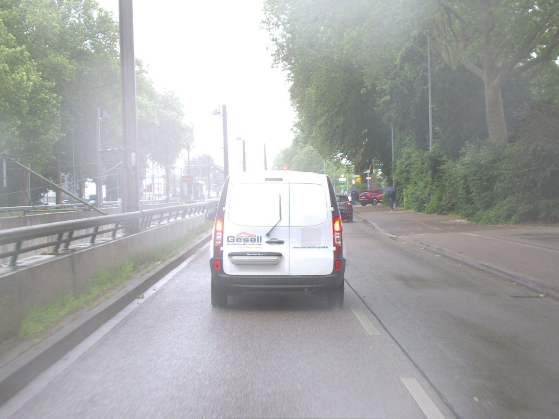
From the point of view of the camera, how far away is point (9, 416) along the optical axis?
8296mm

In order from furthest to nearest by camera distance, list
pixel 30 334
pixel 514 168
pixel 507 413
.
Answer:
pixel 514 168 → pixel 30 334 → pixel 507 413

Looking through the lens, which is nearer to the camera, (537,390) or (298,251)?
(537,390)

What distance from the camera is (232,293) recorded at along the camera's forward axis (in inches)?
573

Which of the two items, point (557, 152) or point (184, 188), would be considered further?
point (557, 152)

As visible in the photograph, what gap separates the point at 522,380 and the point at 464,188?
51.5 meters

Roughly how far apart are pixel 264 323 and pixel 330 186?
1857mm

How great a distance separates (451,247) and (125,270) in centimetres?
1262

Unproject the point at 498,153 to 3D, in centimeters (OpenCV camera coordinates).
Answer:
(909, -232, 4954)

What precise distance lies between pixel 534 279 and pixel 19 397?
40.6 feet

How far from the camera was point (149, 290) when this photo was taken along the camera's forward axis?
694 inches

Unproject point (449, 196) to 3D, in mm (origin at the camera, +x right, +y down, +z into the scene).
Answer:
(8917, -675, 62605)

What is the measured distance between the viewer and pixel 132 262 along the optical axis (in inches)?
736

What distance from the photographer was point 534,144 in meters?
43.3

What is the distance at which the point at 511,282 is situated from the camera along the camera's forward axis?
20.7 m

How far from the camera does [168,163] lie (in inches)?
571

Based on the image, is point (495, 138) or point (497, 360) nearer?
point (497, 360)

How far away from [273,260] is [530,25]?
3664cm

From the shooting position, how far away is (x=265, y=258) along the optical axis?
14.6m

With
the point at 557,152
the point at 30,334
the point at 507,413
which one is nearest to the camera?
the point at 507,413

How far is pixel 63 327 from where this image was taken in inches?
469

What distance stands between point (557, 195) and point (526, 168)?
321 centimetres

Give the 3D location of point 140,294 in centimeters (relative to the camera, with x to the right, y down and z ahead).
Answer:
(-189, 115, 1633)
